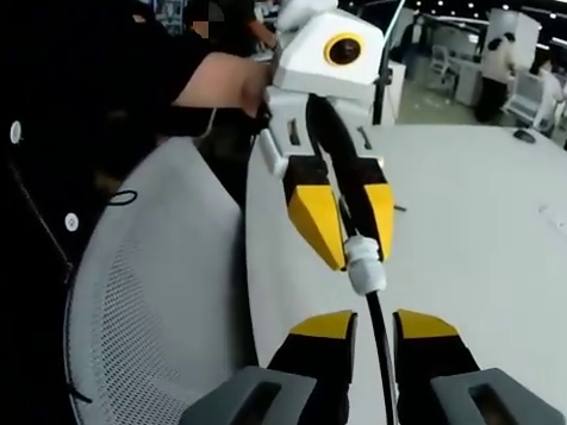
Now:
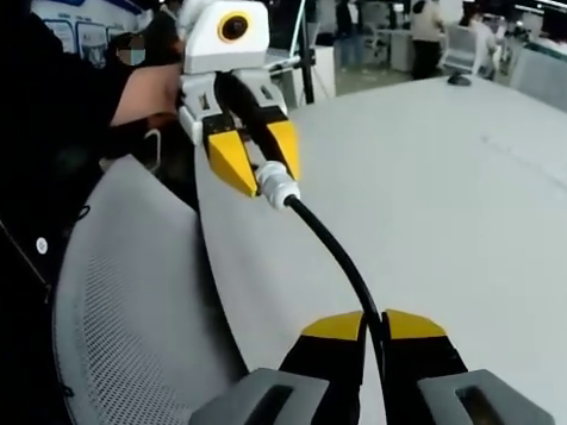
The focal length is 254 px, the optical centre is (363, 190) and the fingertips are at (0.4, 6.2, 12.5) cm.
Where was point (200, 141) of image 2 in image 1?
[281, 176]
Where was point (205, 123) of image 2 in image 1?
[292, 162]
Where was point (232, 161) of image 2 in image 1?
[320, 223]
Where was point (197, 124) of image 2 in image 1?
[282, 161]
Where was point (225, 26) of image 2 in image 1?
[334, 47]
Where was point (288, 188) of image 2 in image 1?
[377, 282]
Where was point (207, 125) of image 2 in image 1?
[295, 166]
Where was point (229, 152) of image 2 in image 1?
[317, 212]
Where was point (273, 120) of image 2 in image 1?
[371, 181]
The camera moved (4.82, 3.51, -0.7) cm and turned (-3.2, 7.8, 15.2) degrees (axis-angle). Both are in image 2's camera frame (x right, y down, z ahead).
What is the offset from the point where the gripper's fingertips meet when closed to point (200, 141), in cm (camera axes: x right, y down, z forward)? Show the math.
In image 1: (281, 176)
Lens distortion: too large to triangulate
Depth by eye: about 15.5 cm
Right of the camera: about -11.9 cm
Down from the camera: about -3.6 cm
From the fingertips = (right, down, depth) - fingertips = (-11.9, -3.6, 15.5) - (0.4, 6.2, 12.5) = (-12.3, -9.8, 3.0) cm
Between the fingers? no
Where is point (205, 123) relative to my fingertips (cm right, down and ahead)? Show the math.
In image 1: (292, 162)
Lens distortion: too large to triangulate
Depth by eye: about 15.0 cm
Right of the camera: about -11.2 cm
Down from the camera: about -4.8 cm
From the fingertips = (right, down, depth) - fingertips = (-11.2, -4.8, 15.0) - (0.4, 6.2, 12.5) = (-11.6, -11.0, 2.5) cm
Between the fingers? no
